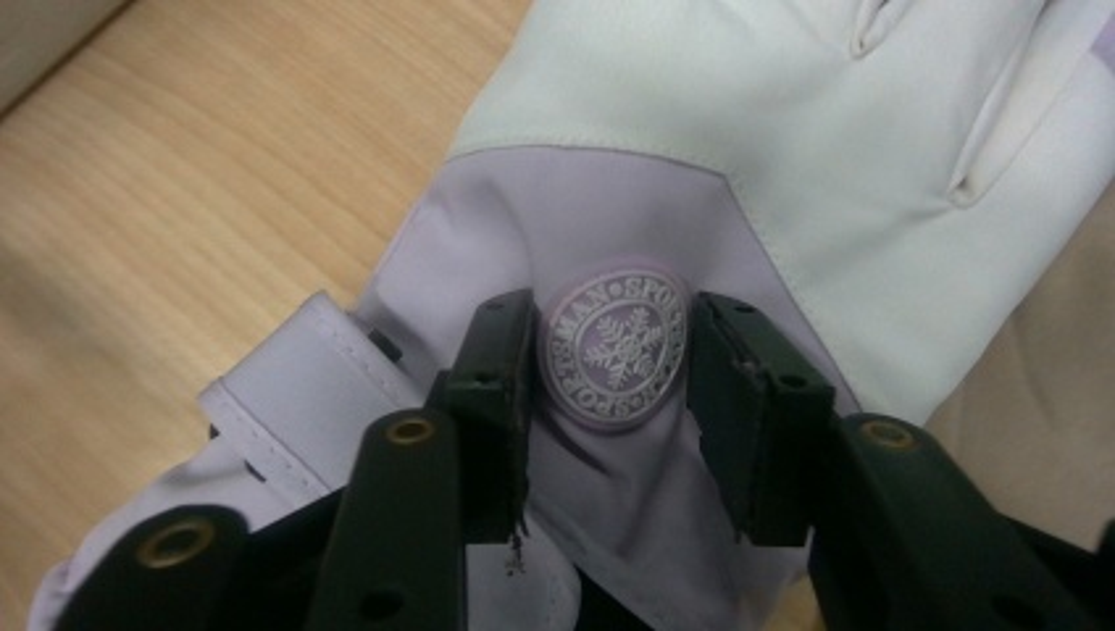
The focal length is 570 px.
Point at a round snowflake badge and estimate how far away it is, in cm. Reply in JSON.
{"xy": [614, 335], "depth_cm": 10.6}
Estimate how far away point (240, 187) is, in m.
0.182
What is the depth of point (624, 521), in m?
0.104
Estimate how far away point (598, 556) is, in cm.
10.0
